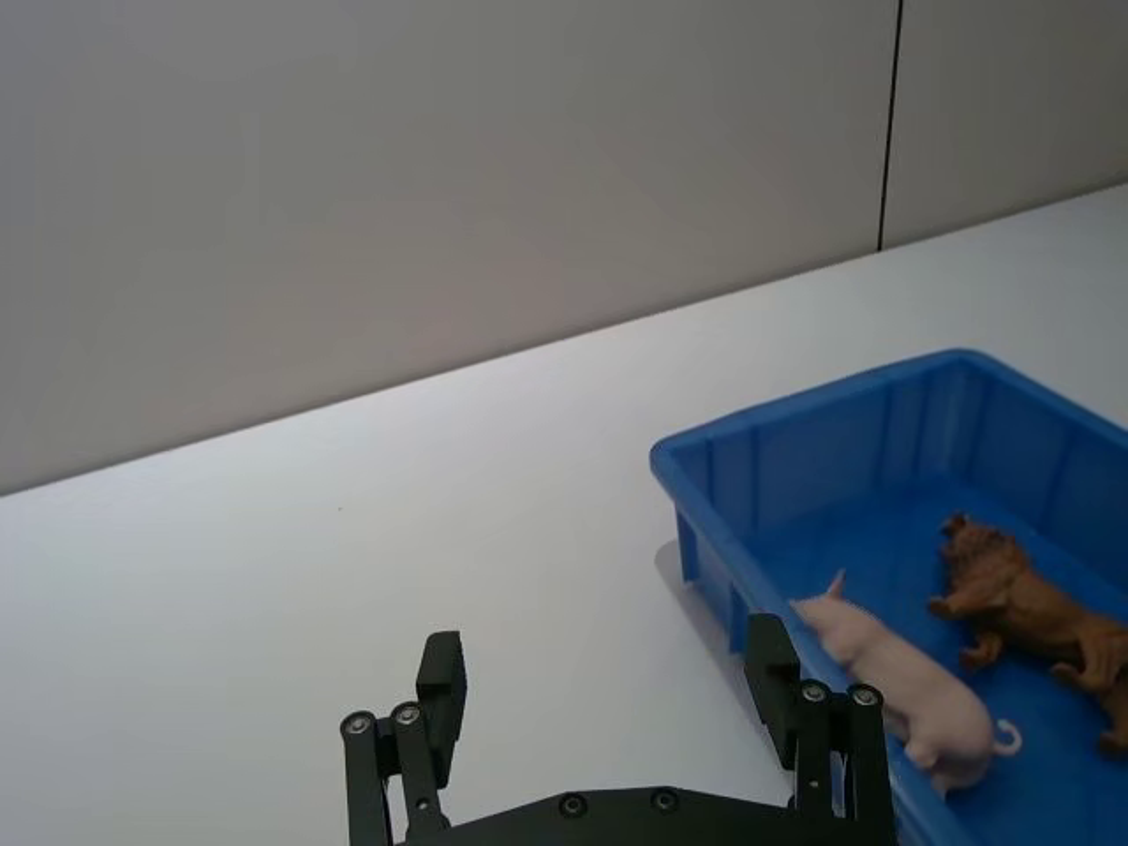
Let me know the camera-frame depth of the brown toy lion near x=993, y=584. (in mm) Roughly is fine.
273 mm

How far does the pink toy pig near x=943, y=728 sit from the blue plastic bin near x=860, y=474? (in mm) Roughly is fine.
148 mm

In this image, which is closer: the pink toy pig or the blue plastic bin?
the pink toy pig

